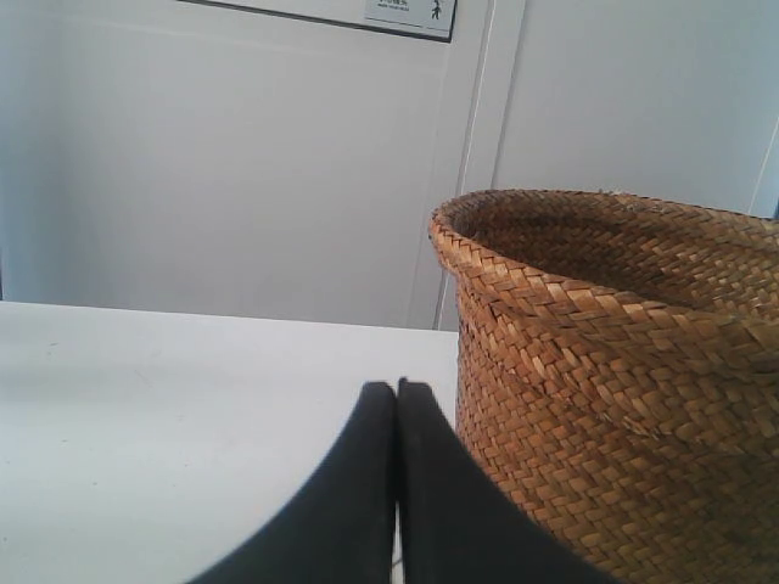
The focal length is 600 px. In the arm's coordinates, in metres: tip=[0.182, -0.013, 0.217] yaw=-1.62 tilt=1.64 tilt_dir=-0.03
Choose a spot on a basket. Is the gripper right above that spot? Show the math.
Basket: pixel (609, 366)
Spot straight below the gripper: below the picture
Error right in the picture ≈ 0.092 m
Error up in the picture ≈ 0.113 m
Picture right, in the arm's axes = (cos(yaw), sin(yaw)) = (cos(-1.62), sin(-1.62)) = (-0.049, -0.999)
Picture up, in the arm's axes = (-sin(yaw), cos(yaw)) = (0.999, -0.049)
Move = error right · picture right + error up · picture up = 0.092 · (-0.049, -0.999) + 0.113 · (0.999, -0.049) = (0.108, -0.097) m
New position = tip + move = (0.182, -0.013) + (0.108, -0.097) = (0.290, -0.110) m
Distance to move = √(0.108² + (-0.097)²) = 0.145 m
Lined up (within 0.02 m)? 0.145 ≥ 0.02, so no
